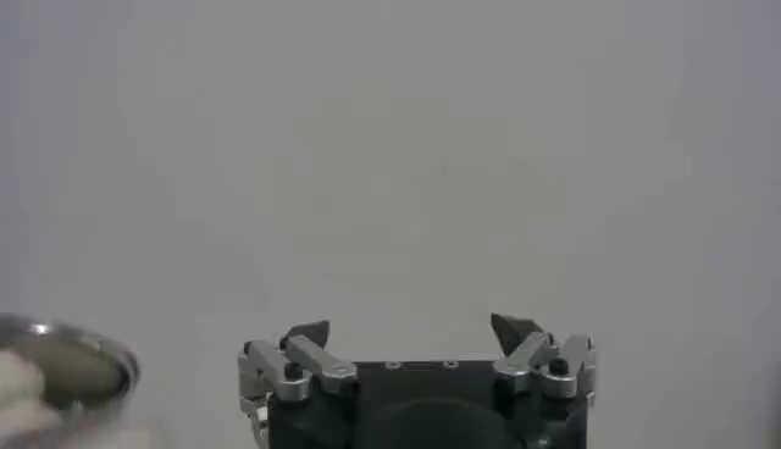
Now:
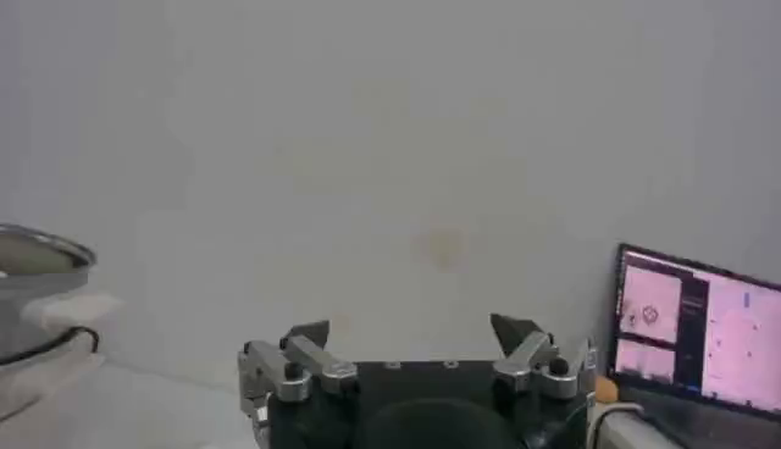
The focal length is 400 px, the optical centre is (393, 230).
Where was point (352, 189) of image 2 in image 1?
[432, 278]
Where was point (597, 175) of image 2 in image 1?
[750, 257]
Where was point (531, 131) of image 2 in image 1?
[653, 204]
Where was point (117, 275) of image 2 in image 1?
[175, 371]
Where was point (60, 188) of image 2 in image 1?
[129, 275]
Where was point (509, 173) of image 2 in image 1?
[627, 257]
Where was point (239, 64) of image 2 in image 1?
[310, 143]
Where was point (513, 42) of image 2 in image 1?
[622, 101]
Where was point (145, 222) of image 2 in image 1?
[207, 313]
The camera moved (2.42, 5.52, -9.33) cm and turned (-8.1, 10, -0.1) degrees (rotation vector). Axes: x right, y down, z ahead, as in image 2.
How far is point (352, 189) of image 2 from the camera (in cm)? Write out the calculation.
In image 1: (432, 278)
Lens distortion: small
Without the rotation = (432, 278) rotated by (8.1, -10, 0.1) degrees = (362, 221)
Disparity in y = 221 - 189 = 32 px
Pixels from centre = 221 - 230 = -9 px
Depth = (focal length · move down - pixels from centre · move ahead) / disparity = (400 · 5.52 - (-9) · (-9.33)) / 32 = (2208 - 83.97) / 32 = 2124.03 / 32 = 66.4 cm
